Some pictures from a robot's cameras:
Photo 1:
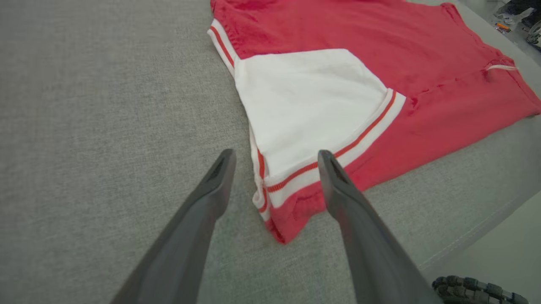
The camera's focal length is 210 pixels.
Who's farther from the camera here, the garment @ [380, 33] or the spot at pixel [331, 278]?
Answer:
the garment @ [380, 33]
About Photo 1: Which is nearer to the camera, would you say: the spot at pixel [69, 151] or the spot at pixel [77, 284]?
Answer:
the spot at pixel [77, 284]
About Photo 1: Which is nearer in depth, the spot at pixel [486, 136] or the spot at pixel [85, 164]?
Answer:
the spot at pixel [85, 164]
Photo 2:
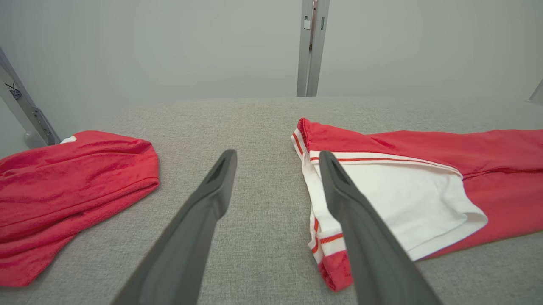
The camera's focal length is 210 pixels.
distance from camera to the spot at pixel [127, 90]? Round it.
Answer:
29 in
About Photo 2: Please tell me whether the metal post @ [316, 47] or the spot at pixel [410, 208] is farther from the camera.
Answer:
the metal post @ [316, 47]
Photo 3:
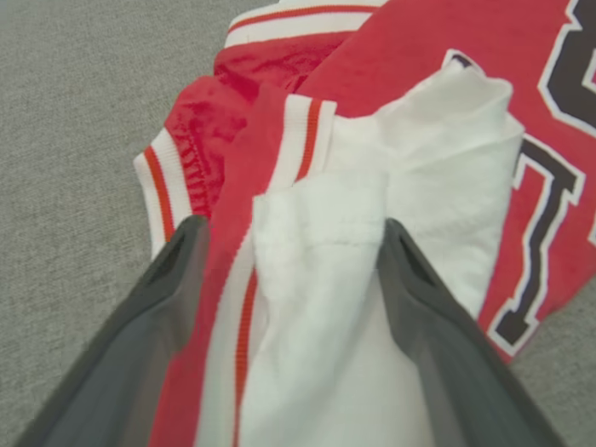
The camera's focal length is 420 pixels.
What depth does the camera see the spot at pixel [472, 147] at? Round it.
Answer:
5 in
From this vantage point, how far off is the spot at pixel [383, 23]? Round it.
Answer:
6 in
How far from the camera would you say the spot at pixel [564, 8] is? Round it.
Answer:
6 in
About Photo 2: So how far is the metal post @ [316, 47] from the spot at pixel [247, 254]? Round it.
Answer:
27 in
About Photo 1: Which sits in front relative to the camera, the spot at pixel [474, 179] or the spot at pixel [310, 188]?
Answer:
the spot at pixel [310, 188]
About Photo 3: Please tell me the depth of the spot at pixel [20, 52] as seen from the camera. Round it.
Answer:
9 in
